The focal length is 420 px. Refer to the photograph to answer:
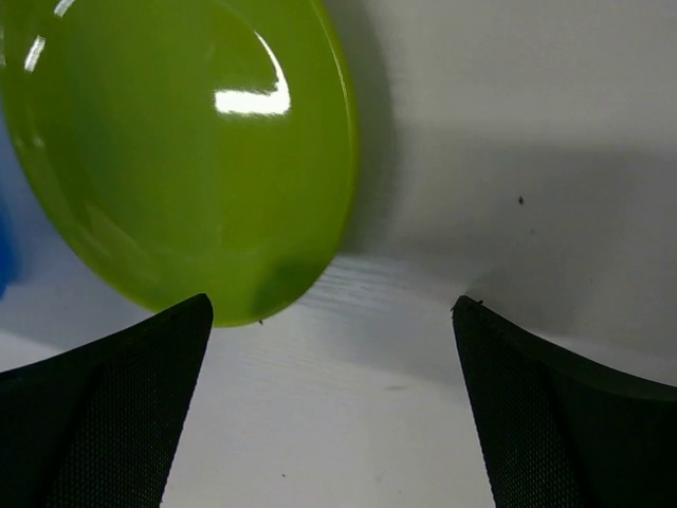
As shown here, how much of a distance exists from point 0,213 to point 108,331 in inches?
3.24

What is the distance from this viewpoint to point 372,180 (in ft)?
0.461

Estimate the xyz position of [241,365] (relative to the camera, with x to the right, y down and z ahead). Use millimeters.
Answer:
(-51, 55, 198)

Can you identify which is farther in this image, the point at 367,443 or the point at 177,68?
the point at 367,443

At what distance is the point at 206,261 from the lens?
174mm

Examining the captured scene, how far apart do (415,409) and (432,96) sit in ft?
0.402

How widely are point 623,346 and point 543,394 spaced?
0.242 ft

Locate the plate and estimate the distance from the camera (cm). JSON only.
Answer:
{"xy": [180, 148], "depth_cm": 15.9}

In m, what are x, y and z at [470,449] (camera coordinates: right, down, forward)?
(0.051, 0.083, 0.172)

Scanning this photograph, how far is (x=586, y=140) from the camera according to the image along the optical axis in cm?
11.5

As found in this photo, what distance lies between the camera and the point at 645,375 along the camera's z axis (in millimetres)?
135

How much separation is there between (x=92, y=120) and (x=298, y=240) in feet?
0.328

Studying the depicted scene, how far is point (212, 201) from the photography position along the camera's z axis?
0.163 metres

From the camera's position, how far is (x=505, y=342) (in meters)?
0.100

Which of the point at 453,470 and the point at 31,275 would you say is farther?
the point at 31,275

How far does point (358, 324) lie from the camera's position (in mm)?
166

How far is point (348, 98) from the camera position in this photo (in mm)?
122

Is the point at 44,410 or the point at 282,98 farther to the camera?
the point at 282,98

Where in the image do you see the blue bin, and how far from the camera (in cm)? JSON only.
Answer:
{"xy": [3, 266], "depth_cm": 22.0}
